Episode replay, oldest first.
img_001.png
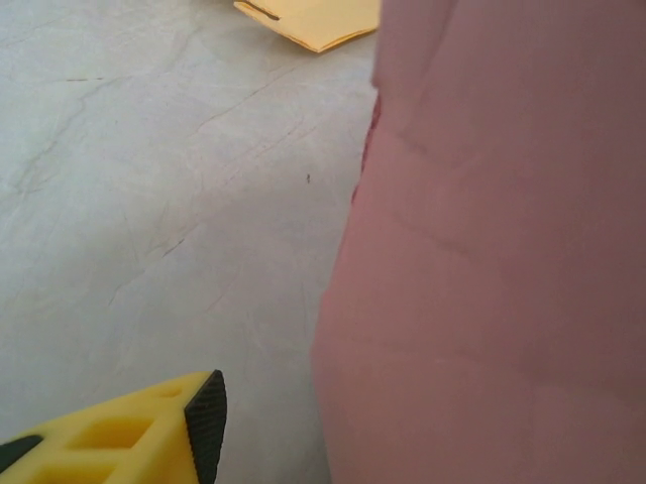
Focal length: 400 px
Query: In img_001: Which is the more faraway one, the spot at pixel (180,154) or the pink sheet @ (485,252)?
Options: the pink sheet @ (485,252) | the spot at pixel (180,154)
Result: the spot at pixel (180,154)
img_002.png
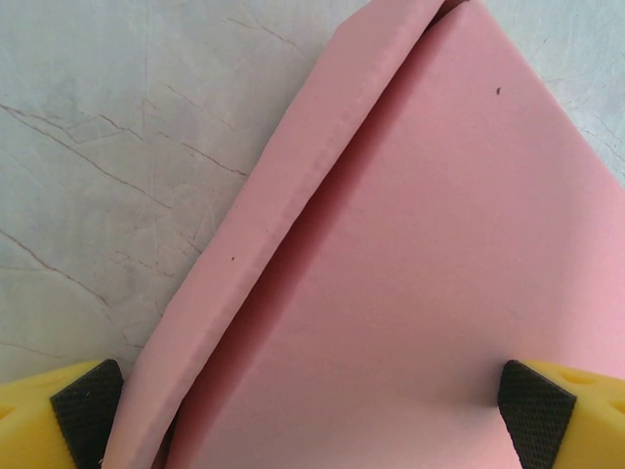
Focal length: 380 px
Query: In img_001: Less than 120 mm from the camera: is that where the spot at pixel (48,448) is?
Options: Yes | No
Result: Yes
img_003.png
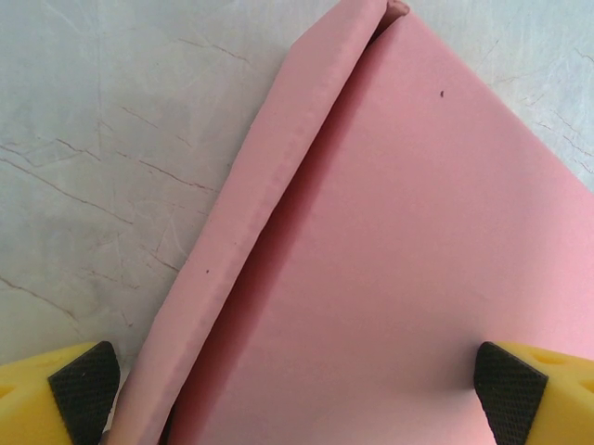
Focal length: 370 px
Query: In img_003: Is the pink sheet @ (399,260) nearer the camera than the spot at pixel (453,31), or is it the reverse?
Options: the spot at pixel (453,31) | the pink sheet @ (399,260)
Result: the pink sheet @ (399,260)
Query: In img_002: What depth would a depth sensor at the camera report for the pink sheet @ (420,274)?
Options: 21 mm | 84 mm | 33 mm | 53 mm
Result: 84 mm
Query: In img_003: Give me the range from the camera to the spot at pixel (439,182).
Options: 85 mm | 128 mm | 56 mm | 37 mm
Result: 85 mm
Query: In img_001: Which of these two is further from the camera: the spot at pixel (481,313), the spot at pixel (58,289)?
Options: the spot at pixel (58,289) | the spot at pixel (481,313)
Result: the spot at pixel (58,289)
